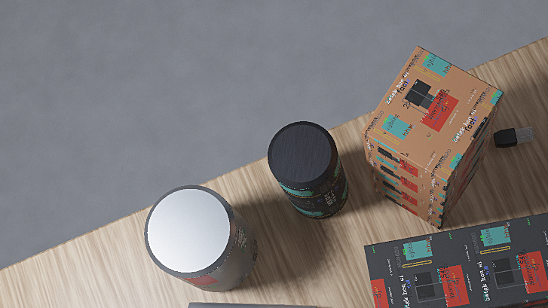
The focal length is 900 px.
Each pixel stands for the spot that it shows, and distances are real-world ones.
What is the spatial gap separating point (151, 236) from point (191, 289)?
0.114 metres

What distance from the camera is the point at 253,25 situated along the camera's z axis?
5.538 ft

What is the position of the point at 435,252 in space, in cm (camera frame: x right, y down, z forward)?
(12.6, 7.7, 70.6)

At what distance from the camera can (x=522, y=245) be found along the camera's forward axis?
0.698m

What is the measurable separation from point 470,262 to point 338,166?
126 millimetres

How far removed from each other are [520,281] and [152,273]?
0.320 meters

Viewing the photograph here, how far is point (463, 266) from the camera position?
70.0cm

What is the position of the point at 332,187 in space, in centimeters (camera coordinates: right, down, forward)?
(4.5, 2.6, 70.7)

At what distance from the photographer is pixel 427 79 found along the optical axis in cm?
62.3

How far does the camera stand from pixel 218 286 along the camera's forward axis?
0.759 metres

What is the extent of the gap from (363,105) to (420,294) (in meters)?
0.939

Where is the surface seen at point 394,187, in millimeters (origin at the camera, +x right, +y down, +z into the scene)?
(97, 27, 728)

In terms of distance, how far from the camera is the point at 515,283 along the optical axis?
0.691 metres

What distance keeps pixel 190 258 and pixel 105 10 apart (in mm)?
1141

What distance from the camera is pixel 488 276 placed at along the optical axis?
696mm

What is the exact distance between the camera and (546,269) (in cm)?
69.1

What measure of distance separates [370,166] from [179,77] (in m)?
1.016

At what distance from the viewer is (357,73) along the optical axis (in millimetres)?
1634
